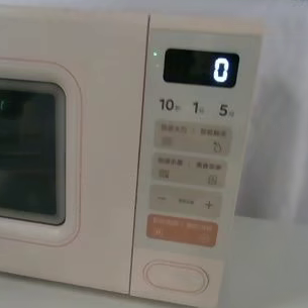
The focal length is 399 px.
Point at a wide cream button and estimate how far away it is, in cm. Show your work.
Position in the image: (177, 277)
Opposite edges: (143, 272), (208, 281)
Apparent size = sqrt((208 - 143)^2 + (281 - 272)^2) = 66 px
True size: about 5.8 cm
Depth = focal length * true size / apparent size = 399 * 5.8 / 66 = 35.1 cm
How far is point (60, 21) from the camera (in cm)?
29.3
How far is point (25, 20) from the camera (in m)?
0.296
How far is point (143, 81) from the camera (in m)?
0.298
